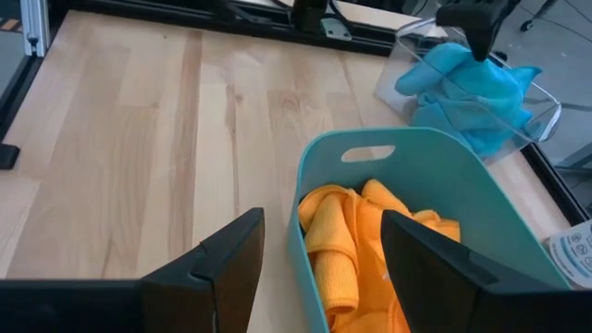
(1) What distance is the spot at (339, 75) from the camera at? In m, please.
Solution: 0.500 metres
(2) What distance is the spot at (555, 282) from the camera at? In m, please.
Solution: 0.231 metres
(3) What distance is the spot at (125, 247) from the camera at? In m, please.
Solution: 0.269 metres
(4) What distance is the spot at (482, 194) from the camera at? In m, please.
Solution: 0.280 metres
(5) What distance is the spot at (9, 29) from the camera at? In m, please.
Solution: 0.379 metres
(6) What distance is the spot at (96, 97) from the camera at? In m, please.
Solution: 0.352 metres
